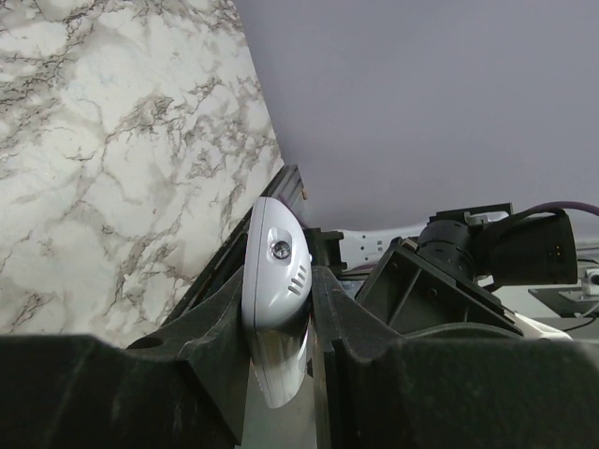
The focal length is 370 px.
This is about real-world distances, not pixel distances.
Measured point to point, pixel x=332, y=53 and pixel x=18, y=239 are 61 cm apart.
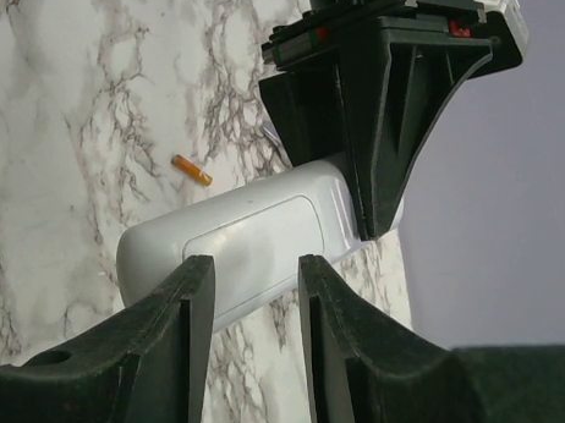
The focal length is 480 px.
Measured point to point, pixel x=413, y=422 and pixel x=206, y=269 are 9 cm apart.
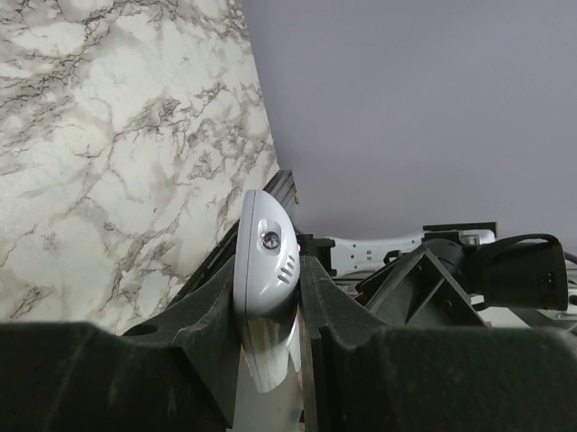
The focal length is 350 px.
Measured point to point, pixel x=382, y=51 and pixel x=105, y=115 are 52 cm apart.
